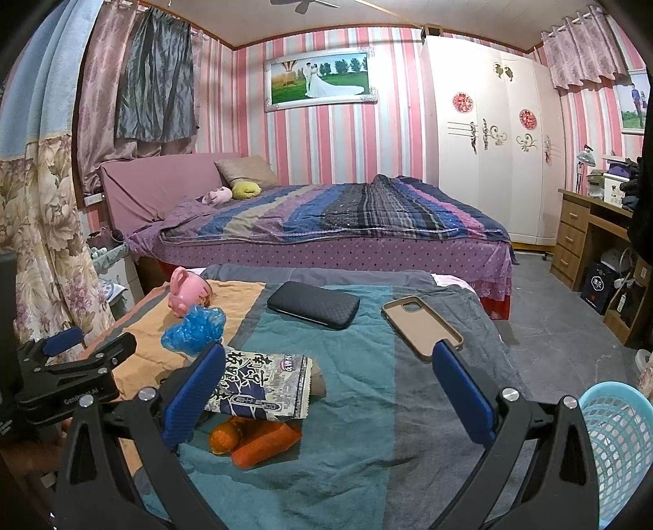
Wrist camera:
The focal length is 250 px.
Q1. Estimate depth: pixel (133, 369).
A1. In camera coordinates, pixel (133, 369) has a depth of 276 millimeters.

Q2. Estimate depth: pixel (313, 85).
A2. In camera coordinates, pixel (313, 85) has a depth of 2355 millimeters.

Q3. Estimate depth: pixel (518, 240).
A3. In camera coordinates, pixel (518, 240) has a depth of 2003 millimeters.

